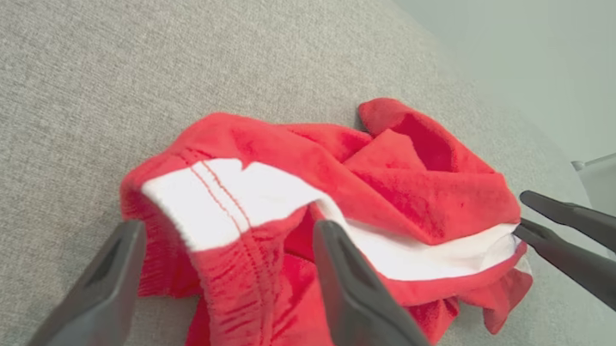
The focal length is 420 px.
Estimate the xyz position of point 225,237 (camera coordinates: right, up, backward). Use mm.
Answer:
(-20, -16, -102)

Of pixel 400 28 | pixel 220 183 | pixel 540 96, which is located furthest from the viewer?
pixel 540 96

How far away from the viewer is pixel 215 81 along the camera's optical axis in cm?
23.0

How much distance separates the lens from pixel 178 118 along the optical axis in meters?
0.206

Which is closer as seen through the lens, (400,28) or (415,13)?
(400,28)

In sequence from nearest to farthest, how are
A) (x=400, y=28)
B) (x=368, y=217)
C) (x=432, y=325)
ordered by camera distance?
(x=368, y=217), (x=432, y=325), (x=400, y=28)

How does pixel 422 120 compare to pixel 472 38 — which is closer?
pixel 422 120

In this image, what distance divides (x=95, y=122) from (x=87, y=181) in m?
0.028

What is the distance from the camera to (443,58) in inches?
19.01

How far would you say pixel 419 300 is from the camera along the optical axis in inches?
8.39

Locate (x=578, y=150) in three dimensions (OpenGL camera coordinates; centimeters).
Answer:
(65.2, 5.0, -118.4)

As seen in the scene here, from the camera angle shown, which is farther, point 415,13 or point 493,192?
point 415,13

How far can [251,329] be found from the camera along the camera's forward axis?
11.2cm

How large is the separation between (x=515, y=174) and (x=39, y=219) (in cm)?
45.8

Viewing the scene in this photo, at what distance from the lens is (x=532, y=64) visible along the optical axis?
37.65 inches

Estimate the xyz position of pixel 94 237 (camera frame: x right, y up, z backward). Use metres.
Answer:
(-0.088, -0.026, -0.159)

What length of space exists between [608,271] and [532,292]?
0.416 feet

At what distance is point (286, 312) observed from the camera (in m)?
0.123

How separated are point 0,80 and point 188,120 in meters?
0.086

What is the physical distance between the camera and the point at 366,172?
0.205 meters

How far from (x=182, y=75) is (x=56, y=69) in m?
0.064

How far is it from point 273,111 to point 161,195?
15.9 centimetres

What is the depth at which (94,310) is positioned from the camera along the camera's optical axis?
0.071m
